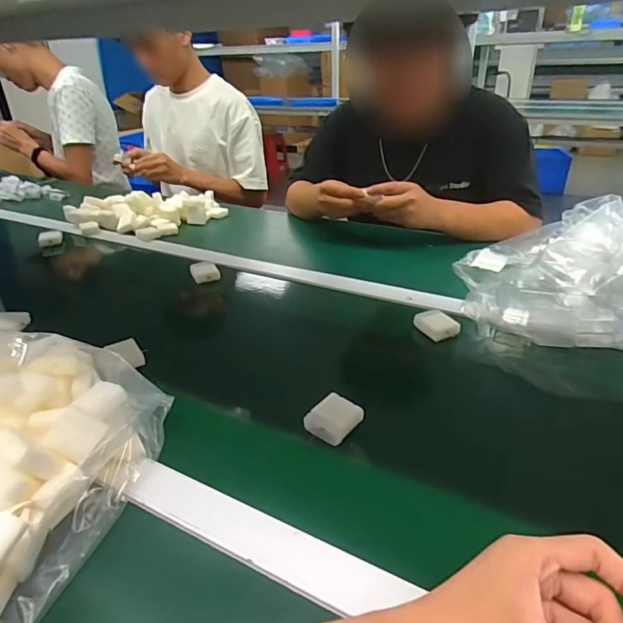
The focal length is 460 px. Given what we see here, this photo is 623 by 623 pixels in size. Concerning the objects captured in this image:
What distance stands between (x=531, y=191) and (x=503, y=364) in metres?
0.441

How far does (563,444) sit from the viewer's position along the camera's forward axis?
1030 millimetres

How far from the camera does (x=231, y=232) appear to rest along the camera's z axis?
1.084 metres

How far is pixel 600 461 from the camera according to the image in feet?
3.232

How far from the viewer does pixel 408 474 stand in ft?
3.996

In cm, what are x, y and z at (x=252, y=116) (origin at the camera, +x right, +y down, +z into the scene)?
(-15.5, -50.9, 120.7)

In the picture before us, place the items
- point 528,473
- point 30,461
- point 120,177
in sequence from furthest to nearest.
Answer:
point 120,177 > point 528,473 > point 30,461

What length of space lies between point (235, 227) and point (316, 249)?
20.8 cm

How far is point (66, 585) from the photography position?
33.0cm

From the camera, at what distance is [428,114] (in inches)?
35.52

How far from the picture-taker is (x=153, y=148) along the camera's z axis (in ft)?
4.392

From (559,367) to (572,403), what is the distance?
1.653ft

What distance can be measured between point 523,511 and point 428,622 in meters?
0.994

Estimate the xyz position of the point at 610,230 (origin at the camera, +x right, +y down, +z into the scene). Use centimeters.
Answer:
(44.1, -11.9, 68.0)

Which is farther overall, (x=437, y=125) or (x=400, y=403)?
(x=400, y=403)

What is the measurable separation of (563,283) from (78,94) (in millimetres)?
1413

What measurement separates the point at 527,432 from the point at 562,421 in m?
0.081

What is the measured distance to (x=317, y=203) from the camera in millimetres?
882

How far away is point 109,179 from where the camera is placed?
1.514 meters

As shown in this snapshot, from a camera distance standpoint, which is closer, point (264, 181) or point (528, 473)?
point (528, 473)

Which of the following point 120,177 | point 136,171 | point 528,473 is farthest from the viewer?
point 120,177

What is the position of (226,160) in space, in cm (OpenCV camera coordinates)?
(-23.4, -41.3, 126.7)
